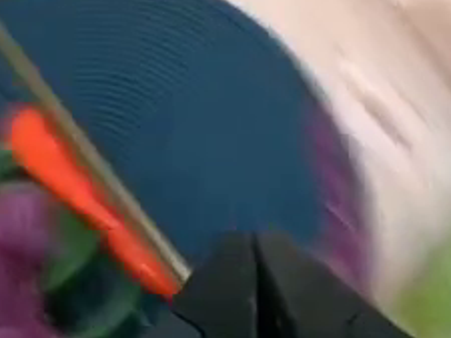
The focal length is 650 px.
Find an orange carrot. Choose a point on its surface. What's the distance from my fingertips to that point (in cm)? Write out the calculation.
Where the fingertips would meet: pixel (239, 255), depth: about 10.9 cm
Orange carrot: pixel (33, 141), depth: about 38.8 cm
Ahead = object depth - fingertip depth = 38.8 - 10.9 = 27.9 cm
Right of the fingertips: about -9.6 cm
Down from the fingertips: about -2.1 cm
Distance = sqrt(ahead^2 + right^2 + down^2) = sqrt(27.9^2 + (-9.6)^2 + (-2.1)^2) = 29.6 cm
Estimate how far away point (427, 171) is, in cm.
38.3
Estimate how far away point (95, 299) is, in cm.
39.5
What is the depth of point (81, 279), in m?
0.397
